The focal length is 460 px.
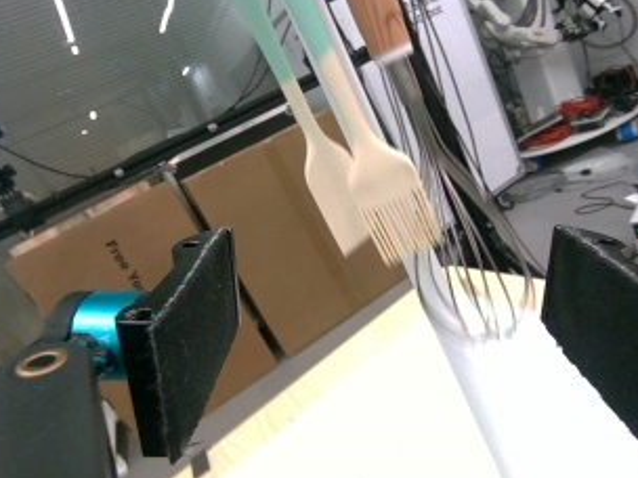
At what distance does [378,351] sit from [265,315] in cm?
146.2

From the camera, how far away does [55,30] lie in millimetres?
2253

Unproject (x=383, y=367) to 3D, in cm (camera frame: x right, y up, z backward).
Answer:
(7.4, -14.8, -52.1)

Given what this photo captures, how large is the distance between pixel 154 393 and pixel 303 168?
194.4 centimetres

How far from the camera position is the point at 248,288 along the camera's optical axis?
6.351 ft

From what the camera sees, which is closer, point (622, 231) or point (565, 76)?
point (622, 231)

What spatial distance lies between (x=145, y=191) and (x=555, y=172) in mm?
2160

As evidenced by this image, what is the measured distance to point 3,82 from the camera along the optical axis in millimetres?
2187

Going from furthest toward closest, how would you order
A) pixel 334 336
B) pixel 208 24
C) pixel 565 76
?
pixel 565 76 → pixel 208 24 → pixel 334 336

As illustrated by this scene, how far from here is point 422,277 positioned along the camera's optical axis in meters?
0.231

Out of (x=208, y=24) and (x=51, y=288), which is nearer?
(x=51, y=288)

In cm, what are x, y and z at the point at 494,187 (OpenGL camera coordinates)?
(96.4, 28.3, -245.0)

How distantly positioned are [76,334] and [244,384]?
2046 millimetres

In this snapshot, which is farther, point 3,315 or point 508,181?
point 508,181

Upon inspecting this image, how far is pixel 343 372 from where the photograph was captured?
1.902 ft

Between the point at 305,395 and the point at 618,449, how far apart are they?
0.363 metres

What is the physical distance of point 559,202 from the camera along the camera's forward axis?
7.215 feet

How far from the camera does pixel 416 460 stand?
36.4 cm

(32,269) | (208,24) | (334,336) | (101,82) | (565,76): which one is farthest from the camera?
(565,76)

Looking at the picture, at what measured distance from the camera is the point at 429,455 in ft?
1.191

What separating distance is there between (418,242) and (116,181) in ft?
3.420

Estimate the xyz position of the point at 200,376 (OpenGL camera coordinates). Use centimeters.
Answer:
(-2.2, -2.6, -8.6)

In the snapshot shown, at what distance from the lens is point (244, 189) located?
1.891 meters
